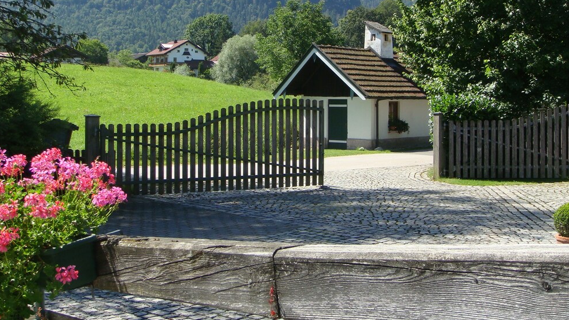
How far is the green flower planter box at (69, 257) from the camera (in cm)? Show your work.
Endpoints: (43, 258), (96, 240)
Real size ≈ 23.5 cm
Apparent size = √((96 - 43)² + (258 - 240)²) = 56 px
Focal length ≈ 630 px
Depth = focal length · real size / apparent size = 630 · 23.5 / 56 = 264.4 cm
